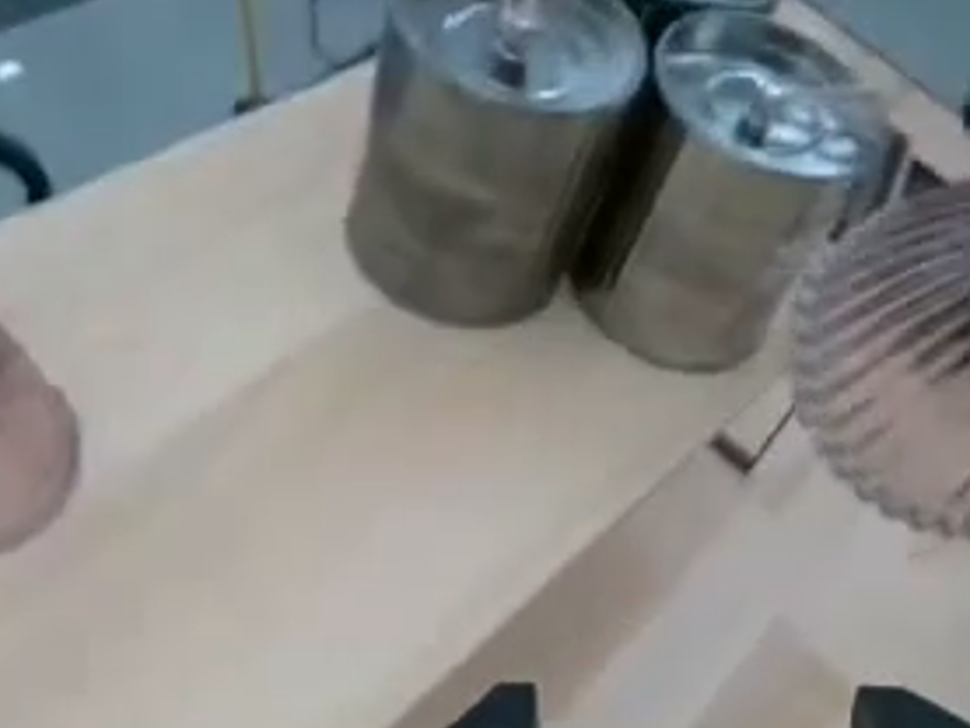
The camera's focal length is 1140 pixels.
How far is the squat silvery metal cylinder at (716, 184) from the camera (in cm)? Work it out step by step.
True size ≈ 11.2 cm
Opposite edges: (617, 341), (808, 40)
Size in the image = √((808 - 617)² + (341 - 40)²) = 356 px
Depth = focal length × true size / size in the image = 1140 × 11.2 / 356 = 35.9 cm
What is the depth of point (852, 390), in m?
0.183
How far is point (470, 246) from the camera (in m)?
0.344
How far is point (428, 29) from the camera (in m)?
0.315
